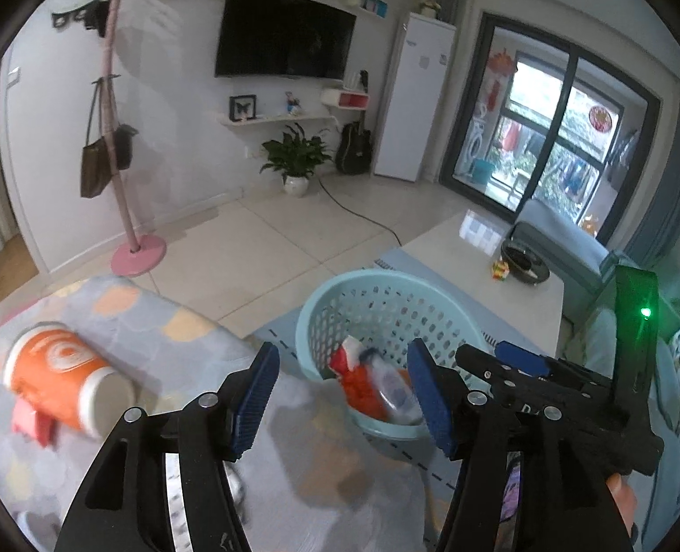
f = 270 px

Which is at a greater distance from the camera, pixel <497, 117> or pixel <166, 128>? Pixel <497, 117>.
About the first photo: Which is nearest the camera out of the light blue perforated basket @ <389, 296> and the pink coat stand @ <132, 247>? The light blue perforated basket.
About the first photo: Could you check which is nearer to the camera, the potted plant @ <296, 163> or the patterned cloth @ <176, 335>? The patterned cloth.
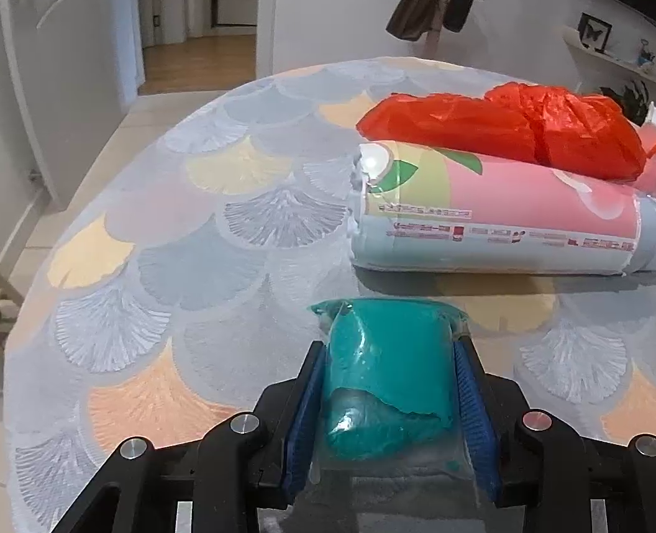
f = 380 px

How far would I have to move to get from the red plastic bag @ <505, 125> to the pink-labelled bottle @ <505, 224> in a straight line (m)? 0.046 metres.
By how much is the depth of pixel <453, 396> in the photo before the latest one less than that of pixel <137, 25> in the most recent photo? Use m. 1.603 metres.
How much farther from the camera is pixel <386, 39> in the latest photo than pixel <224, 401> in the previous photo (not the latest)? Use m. 1.368 metres.
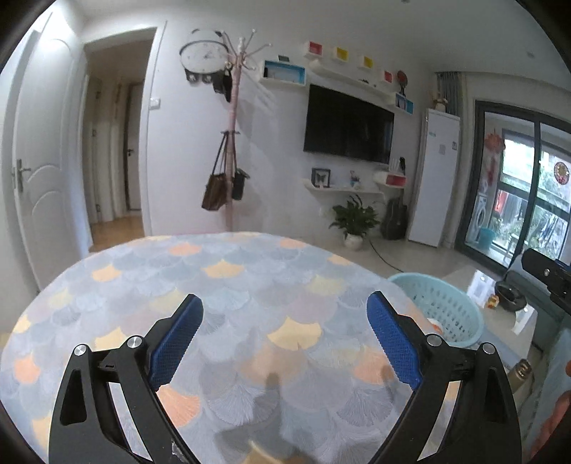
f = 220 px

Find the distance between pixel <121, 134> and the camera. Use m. 2.188 metres.
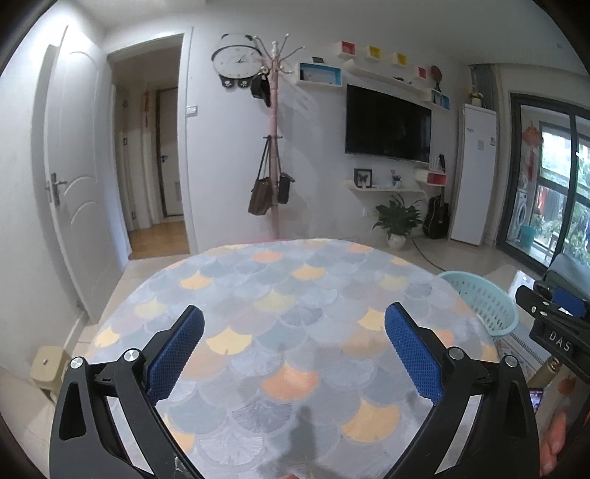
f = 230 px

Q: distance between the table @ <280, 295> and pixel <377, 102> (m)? 2.023 metres.
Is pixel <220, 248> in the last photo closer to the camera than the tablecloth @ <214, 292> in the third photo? No.
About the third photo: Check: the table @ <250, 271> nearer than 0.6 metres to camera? Yes.
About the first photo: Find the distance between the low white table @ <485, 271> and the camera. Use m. 0.949 metres.
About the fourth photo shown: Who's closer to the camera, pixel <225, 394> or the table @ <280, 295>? Pixel <225, 394>.
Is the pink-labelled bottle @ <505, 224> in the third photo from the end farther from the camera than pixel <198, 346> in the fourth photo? No.
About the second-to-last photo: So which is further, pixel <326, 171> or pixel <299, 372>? Pixel <326, 171>.
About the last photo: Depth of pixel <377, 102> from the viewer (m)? 1.652 metres.
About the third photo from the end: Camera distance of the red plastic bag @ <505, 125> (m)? 0.138 metres.
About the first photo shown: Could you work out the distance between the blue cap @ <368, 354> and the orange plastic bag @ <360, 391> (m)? 0.076 metres.
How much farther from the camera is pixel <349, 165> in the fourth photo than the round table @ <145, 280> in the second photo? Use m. 1.744 metres.
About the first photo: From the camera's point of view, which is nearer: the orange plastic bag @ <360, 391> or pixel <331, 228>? The orange plastic bag @ <360, 391>.
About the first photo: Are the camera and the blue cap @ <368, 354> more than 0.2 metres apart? Yes.
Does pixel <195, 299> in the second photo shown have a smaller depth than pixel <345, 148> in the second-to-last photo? Yes.
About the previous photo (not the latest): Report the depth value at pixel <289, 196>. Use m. 1.950 metres.
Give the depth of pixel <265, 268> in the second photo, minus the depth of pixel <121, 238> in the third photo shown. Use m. -1.799 metres.
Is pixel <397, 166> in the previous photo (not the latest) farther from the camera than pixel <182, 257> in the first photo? Yes.
